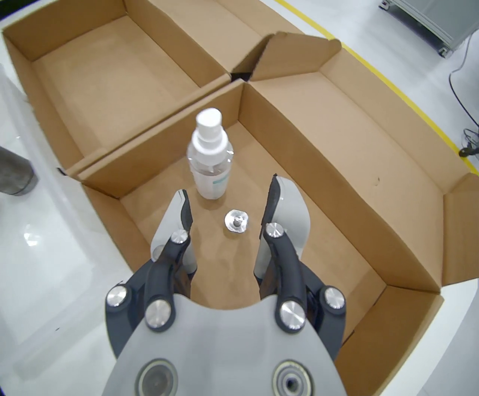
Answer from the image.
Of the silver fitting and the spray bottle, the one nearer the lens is the spray bottle.
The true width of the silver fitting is 0.025 metres.
